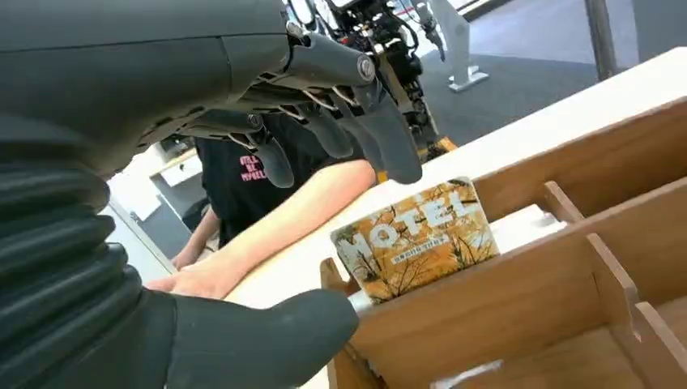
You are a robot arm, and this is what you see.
Question: what is distance of pixel (445, 190) to the camera
Give it in metres. Tell me briefly.
Answer: Estimated at 0.121 m.

Question: What is the direct line distance between pixel (241, 204) and pixel (445, 190)? Give it in metres. Tell me briefly.
Answer: Approximately 0.666 m.

Question: What's the distance from my viewpoint to pixel (209, 273)? Give it in metres. Answer in a sentence.
Answer: Its depth is about 0.450 m.

Question: How far does pixel (256, 181) sit from pixel (536, 240)? Give it in metres. Tell me briefly.
Answer: Approximately 0.616 m.

Question: Roughly how far is pixel (209, 273) from pixel (245, 197) in the actual scene? Give it in metres. Tell me briefly.
Answer: roughly 0.283 m

Question: From the camera, how far is pixel (241, 204)? Give it in metres. Answer in a sentence.
Answer: I'd estimate 0.734 m.

Question: How far away from the viewer does pixel (536, 240) sit? Give it in metres. Tell me briefly.
Answer: Around 0.126 m.

Question: What's the camera depth reading for pixel (375, 351)? Give it in metres. Answer in a sentence.
Answer: Its depth is about 0.143 m.

